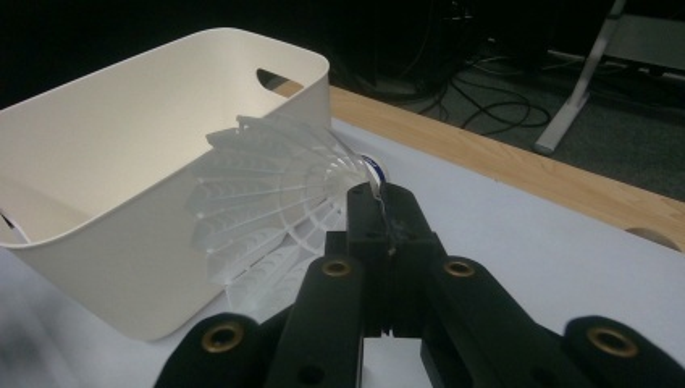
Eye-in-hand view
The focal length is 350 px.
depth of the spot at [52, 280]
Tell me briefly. Depth: 201 millimetres.
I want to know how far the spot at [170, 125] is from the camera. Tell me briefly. Close to 386 millimetres.
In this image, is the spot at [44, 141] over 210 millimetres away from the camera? yep
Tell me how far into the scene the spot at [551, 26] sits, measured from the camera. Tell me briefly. Close to 1383 millimetres.
